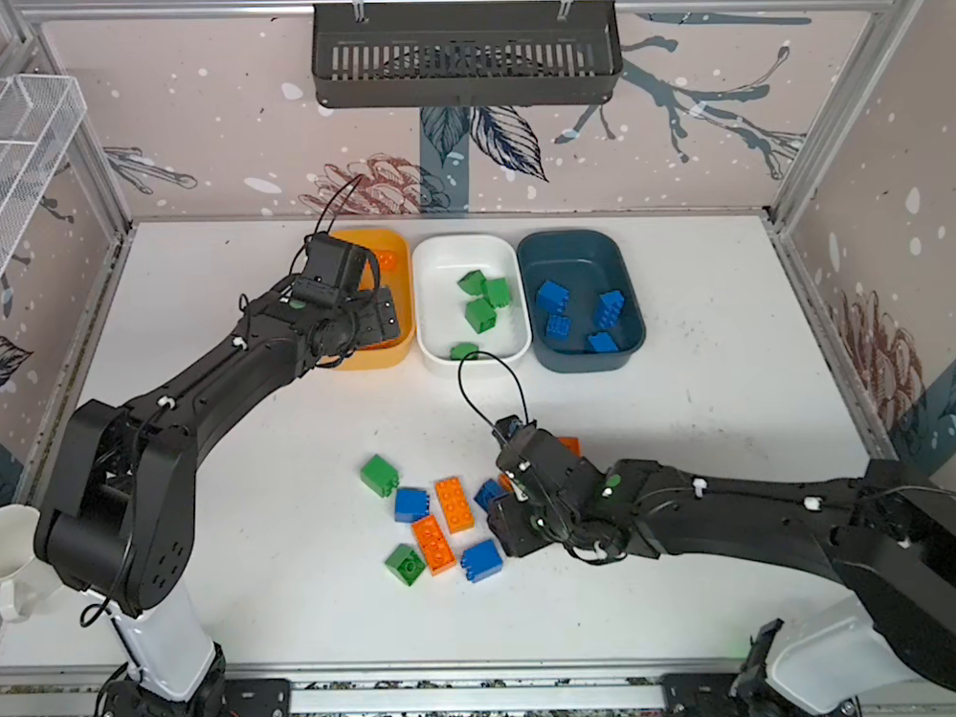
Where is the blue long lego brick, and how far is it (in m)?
(610, 304), 1.034 m
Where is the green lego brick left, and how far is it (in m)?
(382, 478), 0.902 m
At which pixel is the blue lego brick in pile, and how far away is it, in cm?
(407, 499), 89.5 cm
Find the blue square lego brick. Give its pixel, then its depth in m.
(553, 298), 1.087 m
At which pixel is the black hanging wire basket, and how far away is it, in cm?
(360, 63), 95.6 cm
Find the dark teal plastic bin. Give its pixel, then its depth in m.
(586, 315), 1.086 m
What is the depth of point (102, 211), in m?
1.223
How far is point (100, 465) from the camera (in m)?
0.514
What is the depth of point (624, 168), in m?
1.215
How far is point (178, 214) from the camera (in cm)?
126.5
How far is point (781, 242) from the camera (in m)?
1.258
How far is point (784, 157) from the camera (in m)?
1.191
